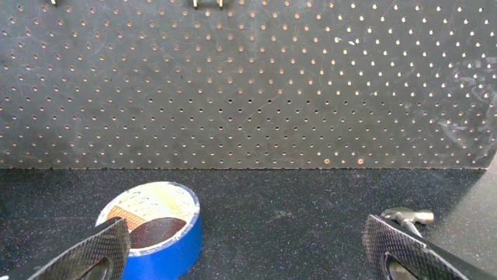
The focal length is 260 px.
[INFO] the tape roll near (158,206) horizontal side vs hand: Left.
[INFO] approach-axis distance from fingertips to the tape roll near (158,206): 14.0 centimeters.
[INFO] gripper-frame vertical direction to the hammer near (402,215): Down.
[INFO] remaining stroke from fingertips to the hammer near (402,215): 14.4 centimeters.
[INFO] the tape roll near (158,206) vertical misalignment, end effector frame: Down by 12.3 centimeters.
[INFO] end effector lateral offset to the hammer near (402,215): Right by 17.3 centimeters.
